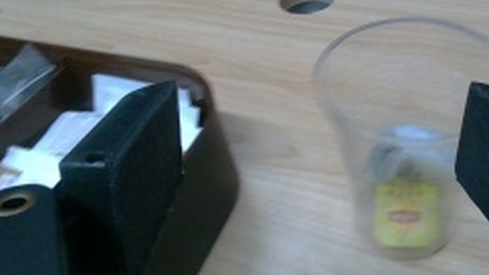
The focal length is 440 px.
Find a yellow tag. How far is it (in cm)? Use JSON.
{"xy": [407, 199], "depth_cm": 16.6}
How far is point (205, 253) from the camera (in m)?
0.216
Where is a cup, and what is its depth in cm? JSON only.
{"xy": [397, 69], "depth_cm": 19.2}
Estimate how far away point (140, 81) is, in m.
0.257
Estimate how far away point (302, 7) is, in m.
0.408
